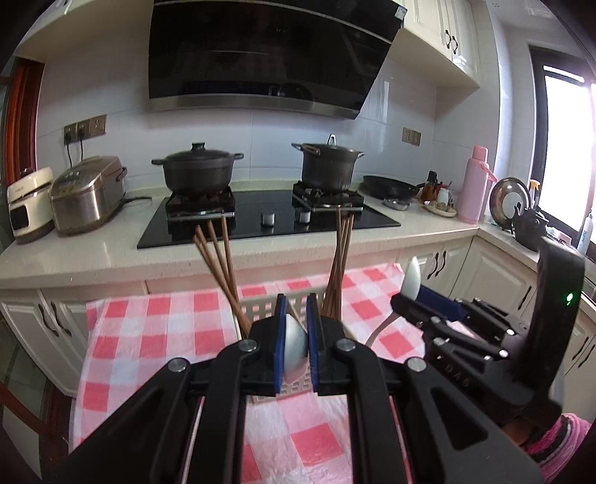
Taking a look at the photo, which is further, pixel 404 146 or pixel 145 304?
pixel 404 146

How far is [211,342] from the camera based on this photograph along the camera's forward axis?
372mm

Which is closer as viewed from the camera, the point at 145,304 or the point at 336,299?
the point at 336,299

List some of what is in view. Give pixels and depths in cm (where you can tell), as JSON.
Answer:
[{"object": "white ceramic spoon", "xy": [294, 343]}, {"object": "black hob", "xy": [261, 220], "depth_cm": 61.6}, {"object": "pink striped sleeve", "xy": [559, 436]}, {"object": "pan", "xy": [389, 186], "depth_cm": 101.8}, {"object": "kitchen counter", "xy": [112, 261], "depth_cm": 39.7}, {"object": "pink flask", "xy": [473, 186], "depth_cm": 83.8}]

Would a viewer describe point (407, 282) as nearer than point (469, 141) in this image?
Yes

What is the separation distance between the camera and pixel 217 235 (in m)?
0.550

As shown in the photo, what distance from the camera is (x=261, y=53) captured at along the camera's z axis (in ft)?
1.956

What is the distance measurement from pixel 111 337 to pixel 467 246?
4.605ft

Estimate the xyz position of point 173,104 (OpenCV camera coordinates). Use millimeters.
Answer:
(-474, -536, 664)

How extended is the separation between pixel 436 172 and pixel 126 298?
174.7 cm

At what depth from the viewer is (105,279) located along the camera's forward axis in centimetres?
37.7

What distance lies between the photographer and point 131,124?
2.245 ft

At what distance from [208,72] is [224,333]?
0.827m

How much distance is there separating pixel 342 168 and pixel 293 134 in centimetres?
38.6

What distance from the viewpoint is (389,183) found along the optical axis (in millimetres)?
1080

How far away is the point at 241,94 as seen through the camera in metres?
0.727

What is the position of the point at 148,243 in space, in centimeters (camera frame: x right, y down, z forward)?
(-35.4, -0.3, 46.6)

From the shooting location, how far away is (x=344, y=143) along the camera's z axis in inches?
43.07
